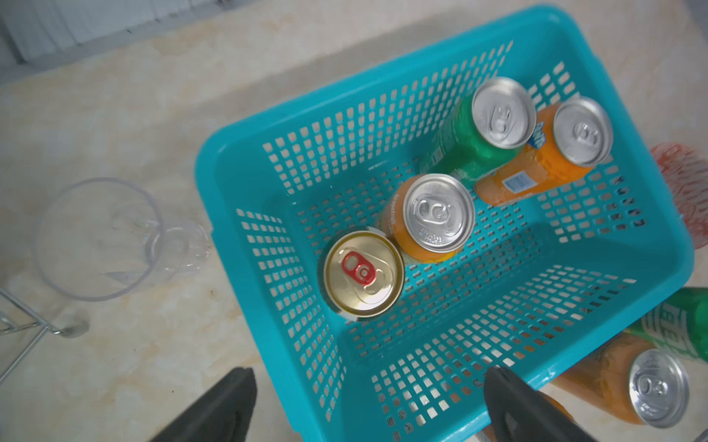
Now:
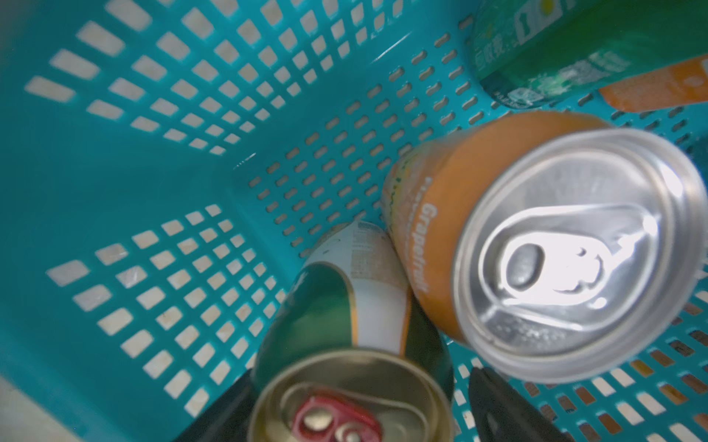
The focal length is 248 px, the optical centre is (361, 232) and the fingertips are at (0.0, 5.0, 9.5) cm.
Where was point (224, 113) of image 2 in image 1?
[306, 172]
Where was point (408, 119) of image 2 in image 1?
[388, 195]
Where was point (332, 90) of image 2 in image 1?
[351, 175]
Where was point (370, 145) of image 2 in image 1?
[368, 204]
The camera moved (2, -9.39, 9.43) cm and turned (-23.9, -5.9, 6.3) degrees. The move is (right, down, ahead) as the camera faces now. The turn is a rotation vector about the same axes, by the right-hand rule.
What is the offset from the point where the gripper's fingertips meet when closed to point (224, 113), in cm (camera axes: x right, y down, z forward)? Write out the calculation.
Match in image 1: (306, 172)
Lens distortion: small
Without the rotation = (306, 172) rotated by (23.9, 5.9, -6.3) degrees = (310, 52)
Disparity in x = 310 − 224 = 86 px
Pixels from centre = 310 − 361 = -51 px
Depth = (focal length × move right − pixels from centre × move ahead) ÷ disparity = (248 × 2 − (-51) × 9.43) ÷ 86 = (496 − (-480.93)) ÷ 86 = 976.93 ÷ 86 = 11.4 cm
Right of the camera ≈ -6.4 cm
Down from the camera ≈ -5.1 cm
Offset = (right, down, depth) − fingertips = (-6.4, -5.1, 11.4) − (0.0, 5.0, 9.5) = (-6.4, -10.1, 1.9) cm
Between the fingers? no
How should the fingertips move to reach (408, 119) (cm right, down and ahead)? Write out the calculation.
Match in image 1: (388, 195)
Lens distortion: small
Without the rotation = (388, 195) rotated by (23.9, 5.9, -6.3) degrees = (410, 68)
Disparity in y = 68 − 119 = -51 px
Pixels from centre = 68 − 232 = -164 px
Depth = (focal length × move down − pixels from centre × move ahead) ÷ disparity = (248 × (-9.39) − (-164) × 9.43) ÷ (-51) = (-2328.72 − (-1546.52)) ÷ (-51) = -782.2 ÷ (-51) = 15.3 cm
Right of the camera ≈ 2.9 cm
Down from the camera ≈ -6.5 cm
Offset = (right, down, depth) − fingertips = (2.9, -6.5, 15.3) − (0.0, 5.0, 9.5) = (2.9, -11.5, 5.8) cm
Between the fingers? no
